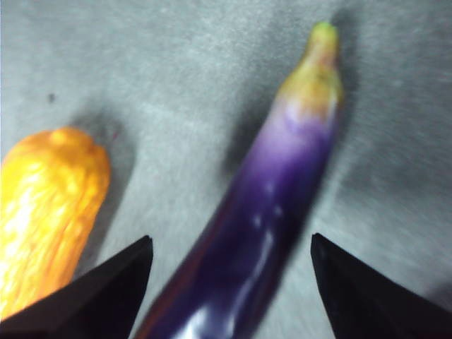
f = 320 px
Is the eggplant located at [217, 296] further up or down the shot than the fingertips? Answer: Down.
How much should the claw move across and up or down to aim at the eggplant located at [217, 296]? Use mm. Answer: 6 millimetres left and 8 millimetres down.
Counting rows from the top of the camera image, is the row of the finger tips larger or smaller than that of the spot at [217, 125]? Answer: Larger.
